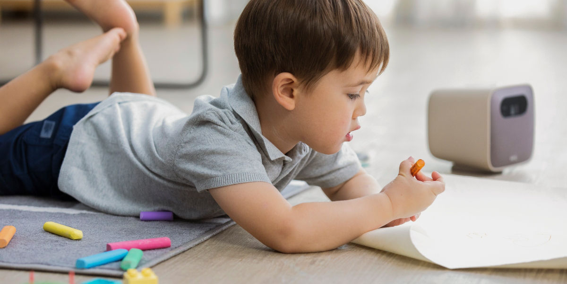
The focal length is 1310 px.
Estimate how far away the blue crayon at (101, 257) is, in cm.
138.1
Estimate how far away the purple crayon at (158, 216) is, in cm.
156.8
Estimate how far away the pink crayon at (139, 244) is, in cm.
143.3
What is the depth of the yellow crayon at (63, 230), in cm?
147.8
